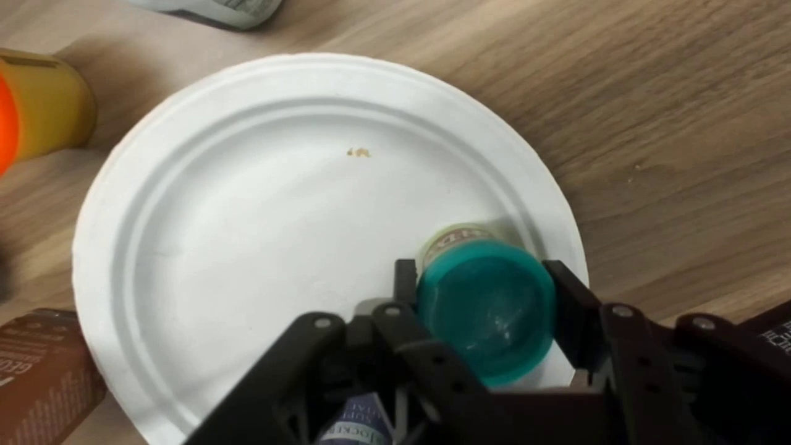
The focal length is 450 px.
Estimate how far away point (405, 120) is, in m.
0.17
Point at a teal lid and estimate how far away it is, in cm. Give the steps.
Position in the image: (484, 286)
Edge pixels: (441, 254), (545, 355)
Span in pixels = sqrt((545 - 441)**2 + (355 - 254)**2) = 145 px
True span ~ 4.8 cm
Depth = focal length * true span / span in pixels = 450 * 4.8 / 145 = 14.9 cm
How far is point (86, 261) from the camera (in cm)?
18.6
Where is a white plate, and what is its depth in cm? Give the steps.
Position in the image: (248, 227)
Edge pixels: (77, 304), (515, 132)
Span in pixels = sqrt((515 - 77)**2 + (304 - 132)**2) = 471 px
True span ~ 19.4 cm
Depth = focal length * true span / span in pixels = 450 * 19.4 / 471 = 18.5 cm
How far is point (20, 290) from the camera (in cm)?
21.7
